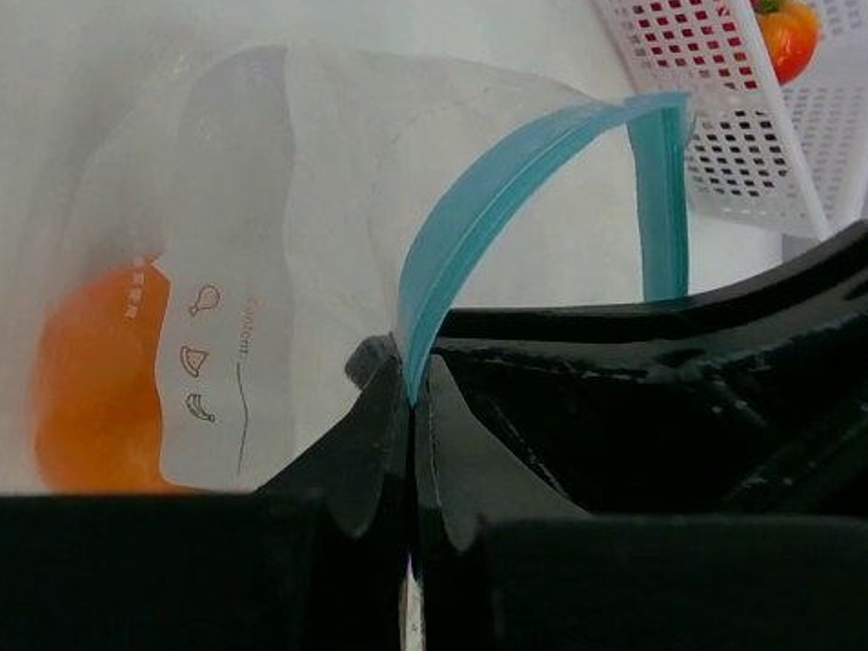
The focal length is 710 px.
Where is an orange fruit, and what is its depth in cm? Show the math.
Location: (93, 395)
Edges: (32, 381), (154, 373)
Size in the image = √((154 − 32)² + (381 − 373)²) = 122 px
Real size ≈ 3.9 cm
Depth = focal length × real size / size in the image = 710 × 3.9 / 122 = 22.7 cm
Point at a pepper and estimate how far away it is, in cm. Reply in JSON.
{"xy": [788, 22], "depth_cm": 50.9}
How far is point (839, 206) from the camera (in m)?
0.529
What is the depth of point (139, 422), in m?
0.228
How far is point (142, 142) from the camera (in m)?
0.257
